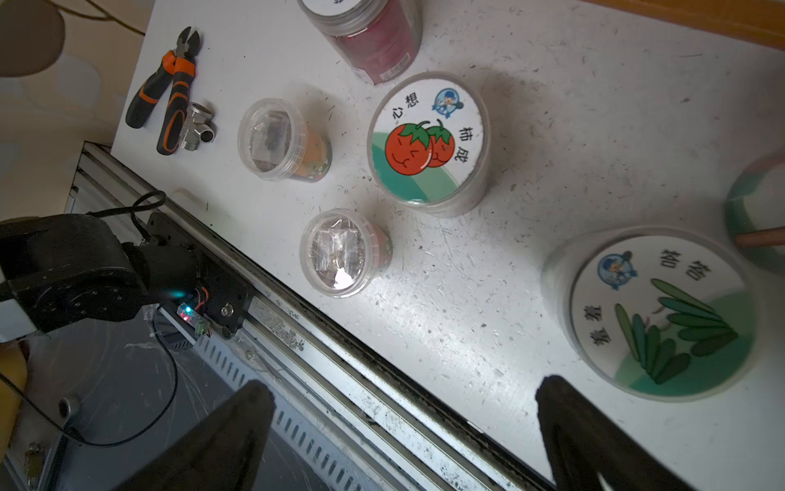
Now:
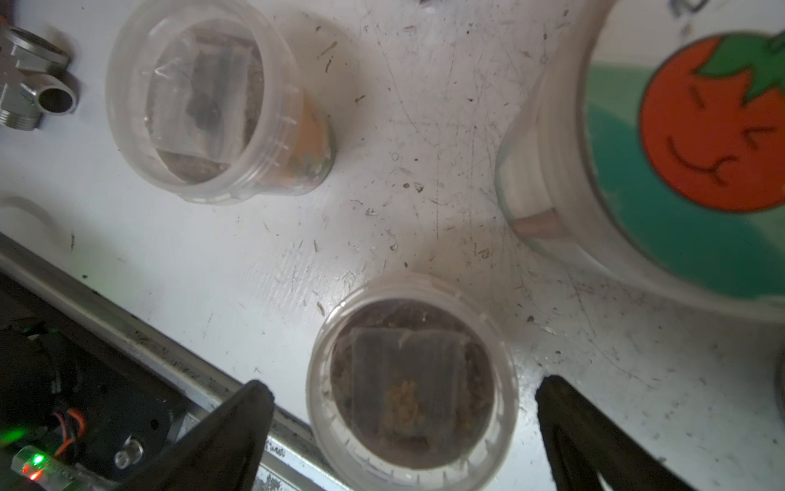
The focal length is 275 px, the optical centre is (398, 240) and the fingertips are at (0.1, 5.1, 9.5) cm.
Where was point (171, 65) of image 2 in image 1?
[260, 125]
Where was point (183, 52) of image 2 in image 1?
[265, 121]
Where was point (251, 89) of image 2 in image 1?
[287, 135]
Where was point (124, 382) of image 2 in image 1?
[227, 276]
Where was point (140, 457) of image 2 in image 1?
[232, 313]
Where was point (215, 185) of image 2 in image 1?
[272, 172]
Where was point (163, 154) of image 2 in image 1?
[254, 160]
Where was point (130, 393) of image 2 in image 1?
[229, 281]
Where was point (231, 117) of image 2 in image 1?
[280, 146]
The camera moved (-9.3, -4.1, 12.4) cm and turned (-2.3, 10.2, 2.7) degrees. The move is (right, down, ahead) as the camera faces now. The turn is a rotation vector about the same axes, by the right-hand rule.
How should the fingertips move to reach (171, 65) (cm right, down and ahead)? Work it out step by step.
Same point in image 1: (260, 125)
Lens distortion: small, but non-square pixels can throw off triangulation
Depth ≈ 10.0 cm
Right of the camera ≈ -8.3 cm
Down from the camera ≈ -5.9 cm
From the fingertips = (right, down, depth) − fingertips = (-8.3, -5.9, 10.0) − (0.1, 5.1, 9.5) = (-8.4, -11.0, 0.5) cm
If I closed now, would that point be between the fingertips? no
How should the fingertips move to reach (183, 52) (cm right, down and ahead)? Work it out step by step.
Same point in image 1: (265, 121)
Lens distortion: small, but non-square pixels can throw off triangulation
Depth ≈ 9.9 cm
Right of the camera ≈ -7.8 cm
Down from the camera ≈ -6.3 cm
From the fingertips = (right, down, depth) − fingertips = (-7.8, -6.3, 9.9) − (0.1, 5.1, 9.5) = (-7.9, -11.4, 0.4) cm
If I closed now, would that point be between the fingertips? no
